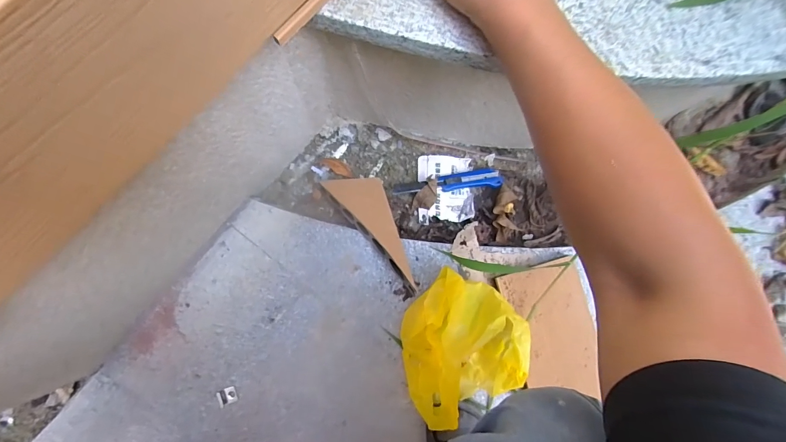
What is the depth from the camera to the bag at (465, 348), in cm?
54.4
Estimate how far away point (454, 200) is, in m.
0.659
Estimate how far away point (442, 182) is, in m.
0.665
